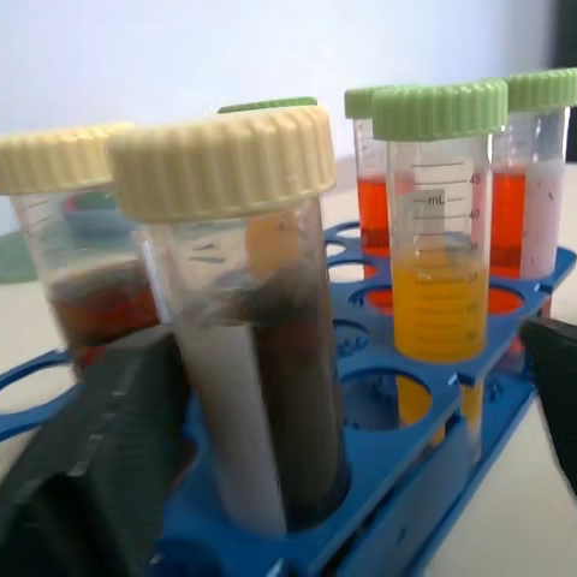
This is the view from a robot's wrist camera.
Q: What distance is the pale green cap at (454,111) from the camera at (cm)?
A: 10.7 centimetres
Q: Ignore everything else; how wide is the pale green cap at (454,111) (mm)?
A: 12 millimetres
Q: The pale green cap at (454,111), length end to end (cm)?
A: 3.2 centimetres
